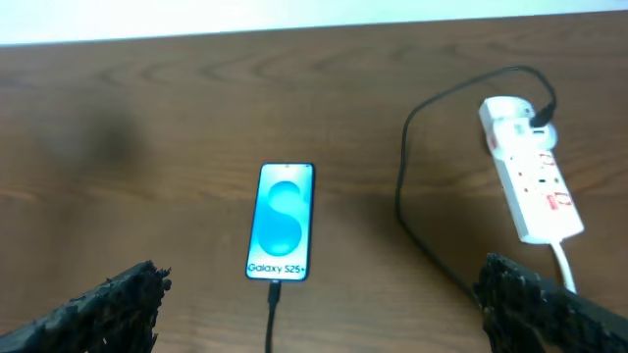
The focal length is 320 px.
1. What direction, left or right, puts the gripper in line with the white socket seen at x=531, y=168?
right
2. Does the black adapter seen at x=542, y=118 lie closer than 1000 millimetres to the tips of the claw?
yep
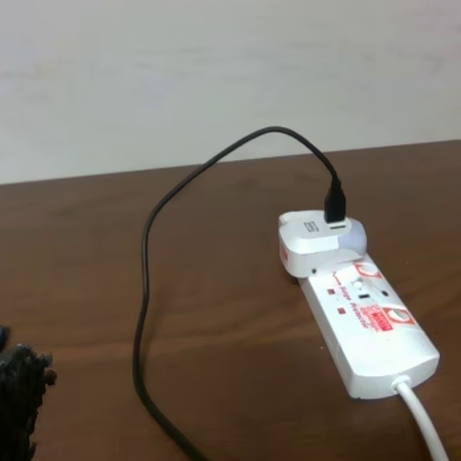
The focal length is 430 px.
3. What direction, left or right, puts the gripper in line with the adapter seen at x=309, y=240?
right
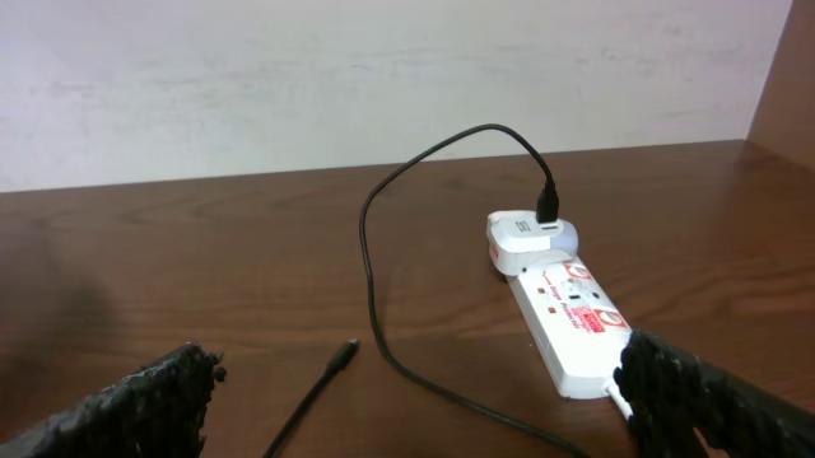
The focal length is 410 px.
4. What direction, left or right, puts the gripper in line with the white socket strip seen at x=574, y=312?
right
